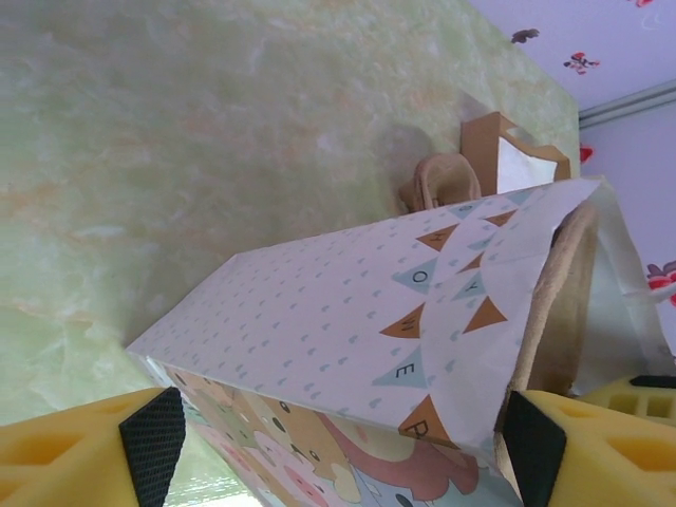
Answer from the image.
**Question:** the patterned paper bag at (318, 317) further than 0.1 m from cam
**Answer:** Yes.

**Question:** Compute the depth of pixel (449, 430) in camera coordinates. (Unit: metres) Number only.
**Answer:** 0.097

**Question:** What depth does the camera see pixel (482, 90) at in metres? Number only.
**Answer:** 0.610

